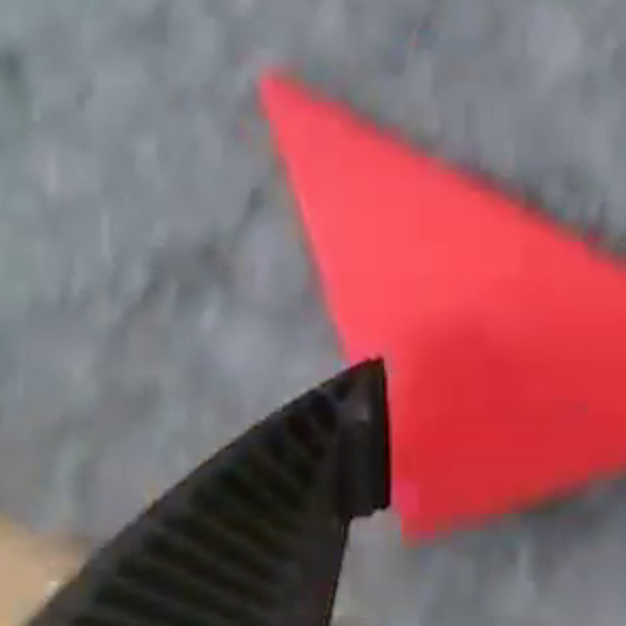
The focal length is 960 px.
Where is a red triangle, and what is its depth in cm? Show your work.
Position in the image: (548, 368)
Endpoints: (397, 506), (550, 226)
Apparent size = √((550 - 397)² + (506 - 226)²) = 319 px
Actual size ≈ 4.9 cm
Distance from the camera = focal length × actual size / apparent size = 960 × 4.9 / 319 = 14.7 cm
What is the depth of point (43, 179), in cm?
14.4
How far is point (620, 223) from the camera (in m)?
0.15
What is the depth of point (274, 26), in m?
0.15
